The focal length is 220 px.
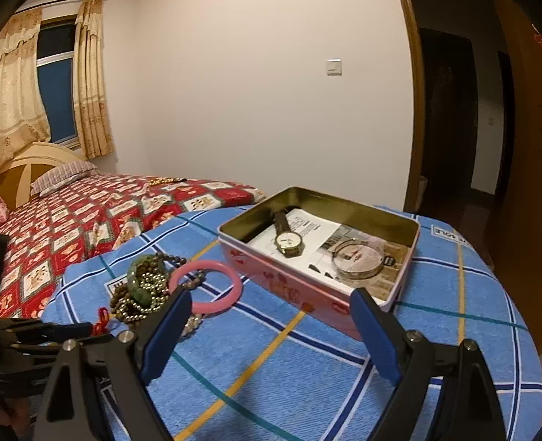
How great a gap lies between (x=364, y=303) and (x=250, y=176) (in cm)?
156.9

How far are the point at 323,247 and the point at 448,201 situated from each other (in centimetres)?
265.7

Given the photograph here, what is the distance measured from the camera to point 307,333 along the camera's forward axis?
0.572ft

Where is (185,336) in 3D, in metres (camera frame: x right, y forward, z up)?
(-0.078, 0.173, -0.105)

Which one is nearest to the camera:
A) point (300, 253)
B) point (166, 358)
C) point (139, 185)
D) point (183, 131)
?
point (166, 358)

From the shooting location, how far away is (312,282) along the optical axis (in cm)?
17.3

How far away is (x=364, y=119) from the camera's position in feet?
3.495

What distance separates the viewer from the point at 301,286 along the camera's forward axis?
0.184 meters

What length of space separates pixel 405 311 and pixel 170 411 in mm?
222

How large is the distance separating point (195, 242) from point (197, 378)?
0.198 metres

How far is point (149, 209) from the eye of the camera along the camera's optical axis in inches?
17.47

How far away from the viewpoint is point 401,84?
86.6 cm

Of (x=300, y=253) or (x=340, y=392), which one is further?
(x=300, y=253)

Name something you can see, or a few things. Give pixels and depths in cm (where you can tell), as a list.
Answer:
- open pink tin (275, 273): 20.3 cm
- pink bangle (217, 271)
- striped pillow (62, 174)
- clear bangle (357, 260)
- dark doorway (450, 126)
- wristwatch (289, 241): 27.9 cm

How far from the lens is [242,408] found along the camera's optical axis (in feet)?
0.376

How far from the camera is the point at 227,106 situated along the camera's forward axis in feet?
4.674

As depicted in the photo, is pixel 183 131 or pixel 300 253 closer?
pixel 300 253

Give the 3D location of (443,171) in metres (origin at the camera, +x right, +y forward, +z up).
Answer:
(2.103, 2.084, 0.629)
